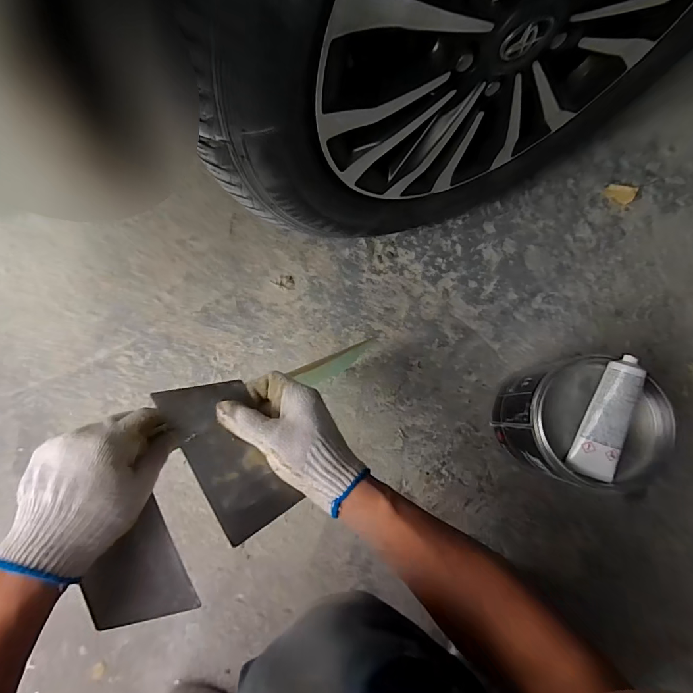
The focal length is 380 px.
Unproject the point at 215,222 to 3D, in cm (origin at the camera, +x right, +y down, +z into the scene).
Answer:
(-22.0, -20.9, 64.5)

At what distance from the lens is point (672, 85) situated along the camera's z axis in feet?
2.101

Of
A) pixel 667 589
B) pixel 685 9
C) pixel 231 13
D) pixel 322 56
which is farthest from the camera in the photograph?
pixel 667 589

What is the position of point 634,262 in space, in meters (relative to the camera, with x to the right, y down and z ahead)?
(0.455, -0.133, 0.609)

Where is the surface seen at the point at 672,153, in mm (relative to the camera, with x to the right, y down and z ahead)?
(538, -318, 635)

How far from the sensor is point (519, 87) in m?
0.400

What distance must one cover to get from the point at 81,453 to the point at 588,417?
1.593 ft

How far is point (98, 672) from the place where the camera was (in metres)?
0.545

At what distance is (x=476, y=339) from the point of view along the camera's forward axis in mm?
596

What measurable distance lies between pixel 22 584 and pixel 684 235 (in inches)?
35.08

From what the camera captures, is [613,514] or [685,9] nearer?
[685,9]

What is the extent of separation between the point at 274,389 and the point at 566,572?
1.701 ft

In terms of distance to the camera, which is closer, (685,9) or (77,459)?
(77,459)

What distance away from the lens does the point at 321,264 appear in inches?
24.66

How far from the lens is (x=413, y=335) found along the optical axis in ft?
1.979

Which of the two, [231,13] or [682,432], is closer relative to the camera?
[231,13]

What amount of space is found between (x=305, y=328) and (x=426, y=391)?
0.699 feet

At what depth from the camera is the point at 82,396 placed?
1.958 ft

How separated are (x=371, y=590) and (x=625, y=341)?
52.9 cm

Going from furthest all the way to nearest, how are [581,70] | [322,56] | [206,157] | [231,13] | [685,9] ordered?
[581,70], [685,9], [206,157], [322,56], [231,13]

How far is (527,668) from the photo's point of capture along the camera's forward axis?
0.275m

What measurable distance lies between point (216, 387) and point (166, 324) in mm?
332

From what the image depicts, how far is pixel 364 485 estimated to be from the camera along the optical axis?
12.48 inches
